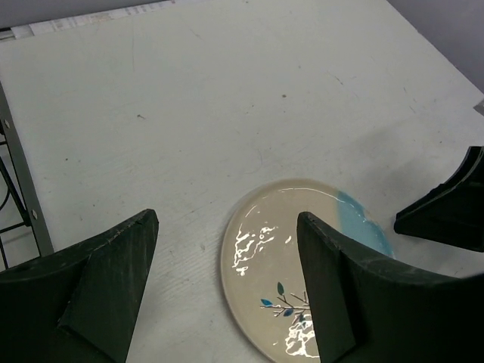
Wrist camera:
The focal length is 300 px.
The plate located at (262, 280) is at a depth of 0.317 meters.
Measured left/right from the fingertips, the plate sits 0.033 meters to the right.
